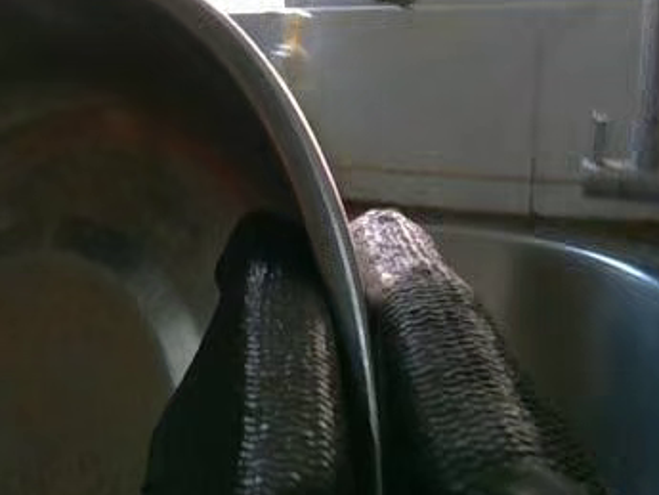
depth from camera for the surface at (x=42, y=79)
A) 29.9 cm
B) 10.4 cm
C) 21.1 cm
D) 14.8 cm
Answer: D
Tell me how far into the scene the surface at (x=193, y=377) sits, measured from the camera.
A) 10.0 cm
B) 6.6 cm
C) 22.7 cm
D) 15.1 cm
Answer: B
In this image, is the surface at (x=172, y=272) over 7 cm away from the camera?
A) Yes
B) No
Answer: A
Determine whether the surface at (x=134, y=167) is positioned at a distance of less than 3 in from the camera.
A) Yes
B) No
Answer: B
